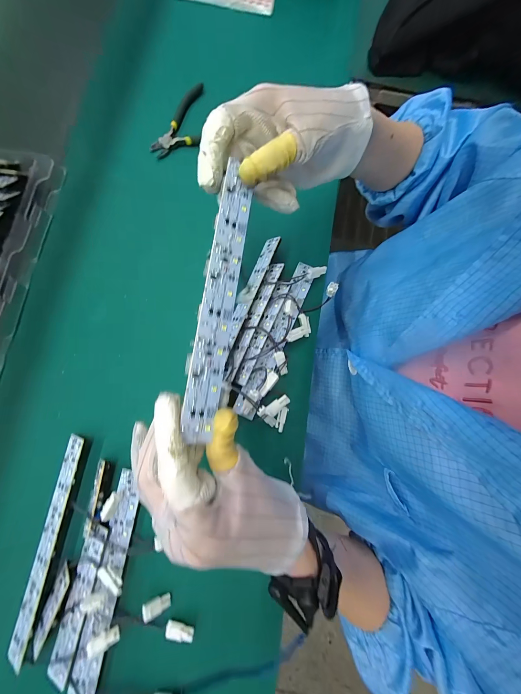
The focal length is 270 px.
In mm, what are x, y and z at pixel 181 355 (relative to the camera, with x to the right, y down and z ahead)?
(-110, 10, 361)

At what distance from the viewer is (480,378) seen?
8.09 inches

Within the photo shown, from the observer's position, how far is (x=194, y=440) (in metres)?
0.163

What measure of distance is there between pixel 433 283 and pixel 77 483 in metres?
0.381

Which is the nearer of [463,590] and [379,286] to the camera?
[463,590]

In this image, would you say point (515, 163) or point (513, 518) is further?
point (515, 163)

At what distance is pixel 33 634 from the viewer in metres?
0.249

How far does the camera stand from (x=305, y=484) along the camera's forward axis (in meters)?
0.354

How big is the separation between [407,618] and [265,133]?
1.335ft

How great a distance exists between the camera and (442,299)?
0.214m

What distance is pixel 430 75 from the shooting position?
1.265ft

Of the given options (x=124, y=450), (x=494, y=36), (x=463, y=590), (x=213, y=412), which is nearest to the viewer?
(x=213, y=412)

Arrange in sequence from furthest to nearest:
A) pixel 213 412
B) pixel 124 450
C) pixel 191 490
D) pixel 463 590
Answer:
pixel 124 450, pixel 463 590, pixel 213 412, pixel 191 490

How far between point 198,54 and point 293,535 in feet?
2.462

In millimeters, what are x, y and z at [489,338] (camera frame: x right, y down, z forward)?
(163, -7, 206)

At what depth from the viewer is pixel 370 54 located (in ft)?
1.199

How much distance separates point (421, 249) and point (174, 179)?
38.2cm

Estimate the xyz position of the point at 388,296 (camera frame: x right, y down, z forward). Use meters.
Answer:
(0.124, -0.051, 0.271)

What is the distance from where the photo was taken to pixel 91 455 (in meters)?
0.281

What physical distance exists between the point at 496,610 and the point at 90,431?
0.362 meters

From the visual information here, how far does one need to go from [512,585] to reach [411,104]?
46.5cm

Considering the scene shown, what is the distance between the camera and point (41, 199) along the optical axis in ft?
0.995

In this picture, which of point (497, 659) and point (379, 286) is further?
point (379, 286)
